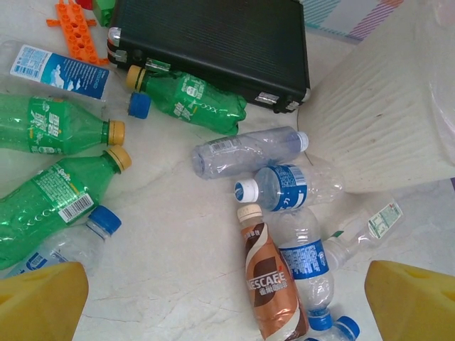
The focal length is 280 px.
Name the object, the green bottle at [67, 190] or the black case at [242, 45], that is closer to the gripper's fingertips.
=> The green bottle
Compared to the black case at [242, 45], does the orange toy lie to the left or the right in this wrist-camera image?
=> Left
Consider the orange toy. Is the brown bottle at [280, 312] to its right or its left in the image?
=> Right
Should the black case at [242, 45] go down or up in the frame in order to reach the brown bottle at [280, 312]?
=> Down
